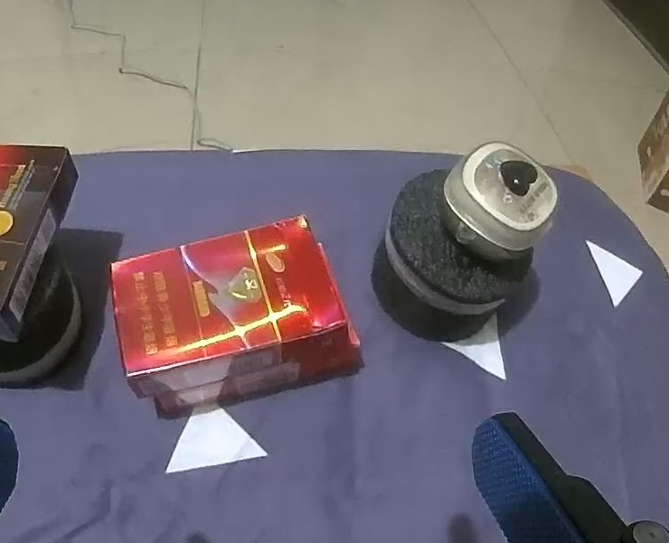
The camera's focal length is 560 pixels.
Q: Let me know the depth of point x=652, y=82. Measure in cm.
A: Roughly 159.5 centimetres.
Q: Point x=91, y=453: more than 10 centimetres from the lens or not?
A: Yes
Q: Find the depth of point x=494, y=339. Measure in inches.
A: It's 11.3 inches away.
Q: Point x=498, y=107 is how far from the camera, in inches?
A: Close to 52.8 inches.
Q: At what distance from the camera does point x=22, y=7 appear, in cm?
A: About 134.0 centimetres from the camera.
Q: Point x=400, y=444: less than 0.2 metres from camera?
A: No
